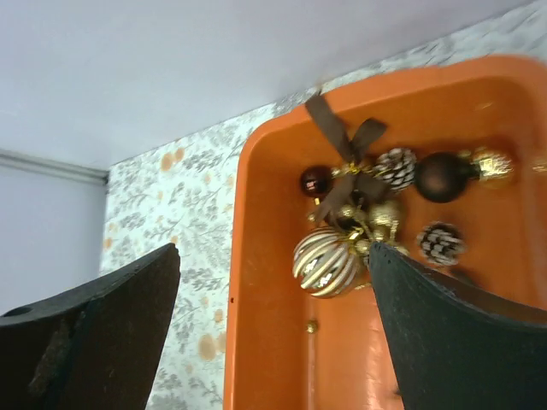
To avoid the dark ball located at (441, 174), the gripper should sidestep left.
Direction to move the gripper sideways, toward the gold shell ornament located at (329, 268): right.
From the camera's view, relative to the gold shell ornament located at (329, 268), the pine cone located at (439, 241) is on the right.
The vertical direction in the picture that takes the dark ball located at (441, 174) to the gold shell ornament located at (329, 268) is down.
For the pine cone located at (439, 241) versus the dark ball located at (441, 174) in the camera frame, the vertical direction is down.
